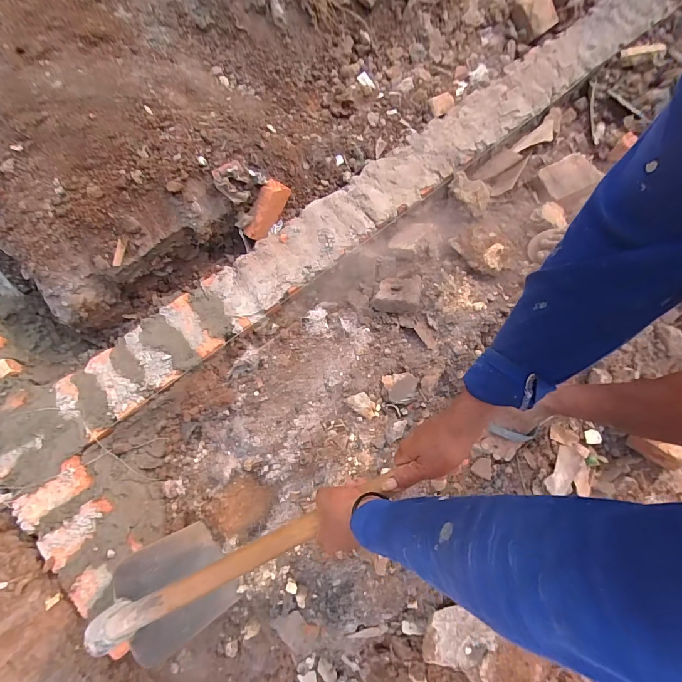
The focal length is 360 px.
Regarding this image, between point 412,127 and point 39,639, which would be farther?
point 412,127

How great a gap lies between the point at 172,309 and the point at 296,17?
0.877m

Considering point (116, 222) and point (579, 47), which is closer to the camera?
point (116, 222)

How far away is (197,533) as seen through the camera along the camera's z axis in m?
0.760

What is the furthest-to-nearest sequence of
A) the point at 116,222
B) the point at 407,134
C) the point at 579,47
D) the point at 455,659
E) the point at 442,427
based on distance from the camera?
the point at 579,47 > the point at 407,134 > the point at 116,222 > the point at 455,659 > the point at 442,427

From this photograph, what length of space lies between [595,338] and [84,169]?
3.342ft

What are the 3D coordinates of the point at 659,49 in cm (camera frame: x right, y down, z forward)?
(104.4, -95.8, 119.3)

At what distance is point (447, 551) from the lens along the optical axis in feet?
0.966

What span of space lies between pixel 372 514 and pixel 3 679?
825mm

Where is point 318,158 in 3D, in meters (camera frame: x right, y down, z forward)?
(-0.060, -0.490, 0.978)

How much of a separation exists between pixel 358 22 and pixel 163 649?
156.6 cm

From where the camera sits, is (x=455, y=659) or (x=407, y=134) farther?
(x=407, y=134)

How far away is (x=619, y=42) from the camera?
1187 mm

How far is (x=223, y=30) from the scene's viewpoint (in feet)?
3.171

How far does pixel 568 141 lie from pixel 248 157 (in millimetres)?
991

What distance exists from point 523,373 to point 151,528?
85.7cm

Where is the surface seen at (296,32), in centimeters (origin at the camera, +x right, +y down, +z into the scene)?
(-12.4, -86.6, 102.2)

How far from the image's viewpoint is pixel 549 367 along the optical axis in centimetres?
35.6

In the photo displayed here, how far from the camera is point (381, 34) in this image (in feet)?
3.622

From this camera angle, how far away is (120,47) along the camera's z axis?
35.72 inches

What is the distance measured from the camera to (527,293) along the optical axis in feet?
1.179

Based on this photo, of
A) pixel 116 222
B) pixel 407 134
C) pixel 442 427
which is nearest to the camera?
pixel 442 427

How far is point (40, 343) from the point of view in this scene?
96.9 centimetres
